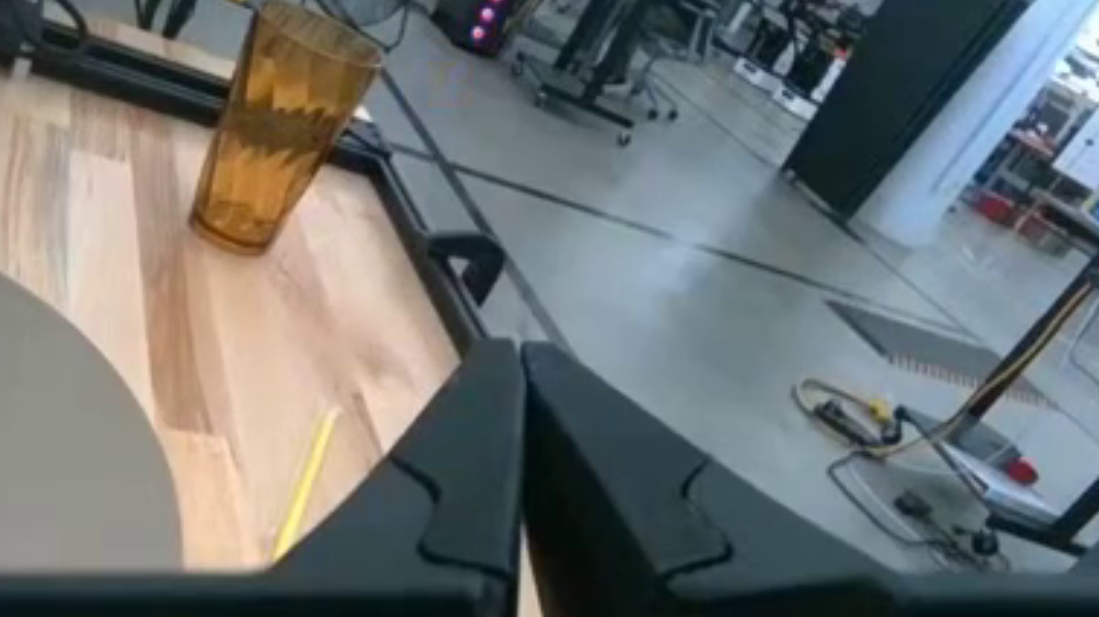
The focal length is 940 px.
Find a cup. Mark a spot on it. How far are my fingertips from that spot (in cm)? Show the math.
Where the fingertips would meet: at (521, 373), depth: about 10.9 cm
Cup: at (306, 65), depth: about 58.1 cm
Ahead = object depth - fingertip depth = 58.1 - 10.9 = 47.2 cm
Right of the fingertips: about -8.7 cm
Down from the fingertips: about -11.0 cm
Total distance = sqrt(ahead^2 + right^2 + down^2) = sqrt(47.2^2 + (-8.7)^2 + (-11.0)^2) = 49.2 cm
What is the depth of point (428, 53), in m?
4.671
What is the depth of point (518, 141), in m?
4.125
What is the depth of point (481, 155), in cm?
373.8
